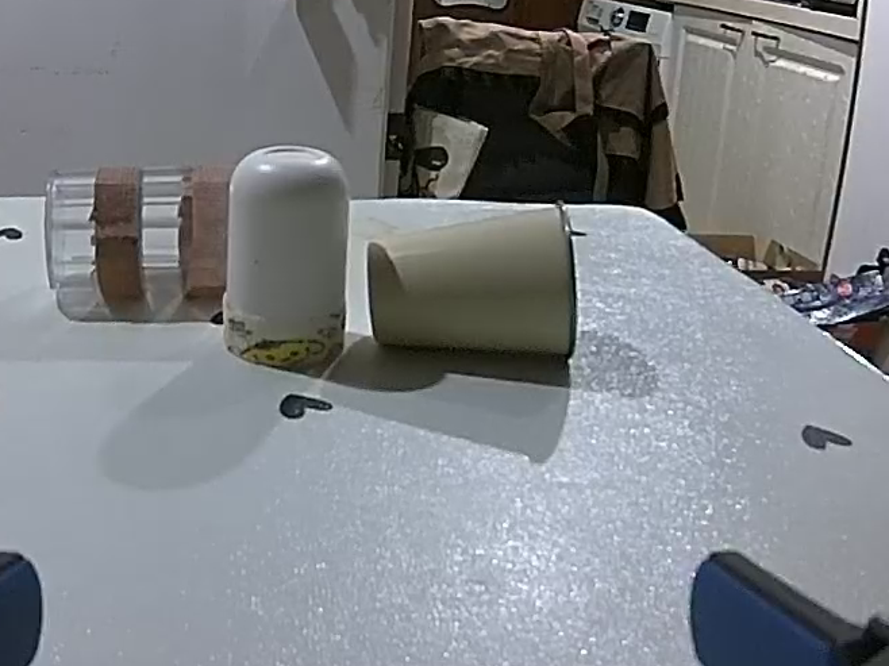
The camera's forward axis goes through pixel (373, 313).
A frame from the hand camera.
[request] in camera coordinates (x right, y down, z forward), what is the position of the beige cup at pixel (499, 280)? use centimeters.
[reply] (6.1, -1.6, 50.1)
